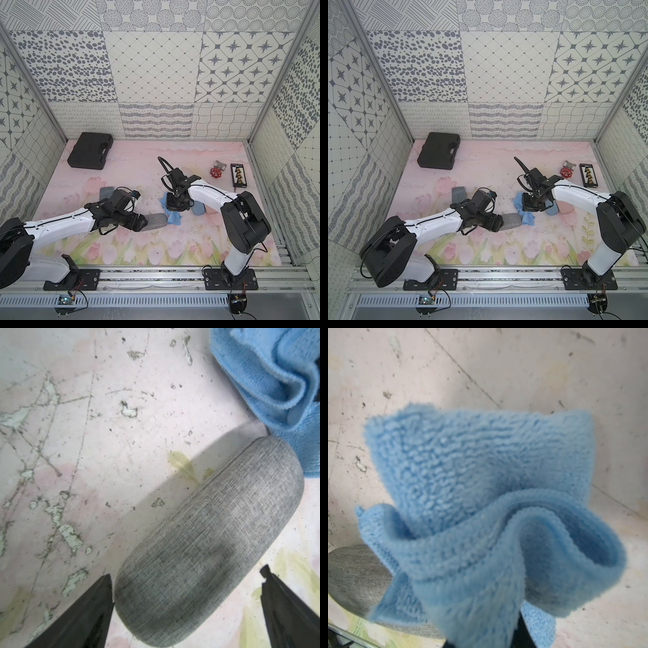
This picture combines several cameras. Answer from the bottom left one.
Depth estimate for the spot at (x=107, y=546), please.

Maybe 12.8 cm.

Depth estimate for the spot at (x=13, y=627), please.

Maybe 11.9 cm.

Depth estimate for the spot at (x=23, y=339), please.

Maybe 11.7 cm.

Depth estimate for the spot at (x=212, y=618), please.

Maybe 14.4 cm.

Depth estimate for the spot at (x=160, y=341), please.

Maybe 13.2 cm.

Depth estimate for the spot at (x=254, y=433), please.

Maybe 15.0 cm.

